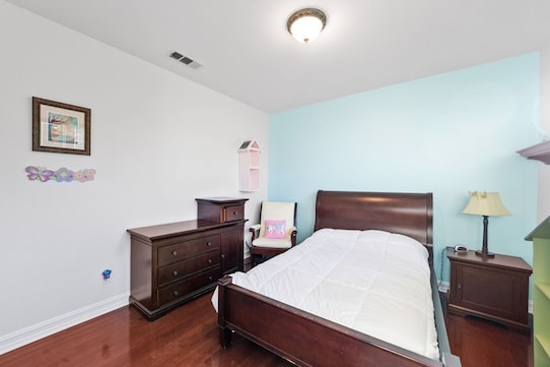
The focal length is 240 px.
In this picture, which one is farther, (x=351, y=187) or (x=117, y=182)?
(x=351, y=187)

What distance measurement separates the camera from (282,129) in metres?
4.35

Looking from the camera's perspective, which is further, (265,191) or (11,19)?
(265,191)

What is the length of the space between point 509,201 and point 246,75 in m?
3.25

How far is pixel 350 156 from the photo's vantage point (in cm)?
365

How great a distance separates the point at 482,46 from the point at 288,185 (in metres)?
2.85

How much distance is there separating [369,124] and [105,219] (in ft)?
11.4

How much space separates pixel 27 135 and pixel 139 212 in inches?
45.2

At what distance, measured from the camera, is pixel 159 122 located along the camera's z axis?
271cm

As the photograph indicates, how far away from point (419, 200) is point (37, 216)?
391 centimetres

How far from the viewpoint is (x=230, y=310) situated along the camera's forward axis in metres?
1.87

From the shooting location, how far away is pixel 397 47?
2412mm

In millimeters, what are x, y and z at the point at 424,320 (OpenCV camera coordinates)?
(866, 802, 1463)

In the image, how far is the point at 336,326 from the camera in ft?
4.60

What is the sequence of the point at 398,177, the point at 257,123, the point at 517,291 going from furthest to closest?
the point at 257,123
the point at 398,177
the point at 517,291

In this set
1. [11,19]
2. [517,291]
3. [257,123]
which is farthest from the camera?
[257,123]

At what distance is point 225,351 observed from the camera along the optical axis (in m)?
1.85

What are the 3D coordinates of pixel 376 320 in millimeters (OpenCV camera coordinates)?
(579, 791, 1423)

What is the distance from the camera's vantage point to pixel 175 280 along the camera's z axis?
2.40m

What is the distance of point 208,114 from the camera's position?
3315mm

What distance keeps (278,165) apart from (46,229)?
10.7ft

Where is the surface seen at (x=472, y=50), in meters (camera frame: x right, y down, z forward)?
(1.93, -1.31, 2.51)

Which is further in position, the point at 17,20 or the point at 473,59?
the point at 473,59
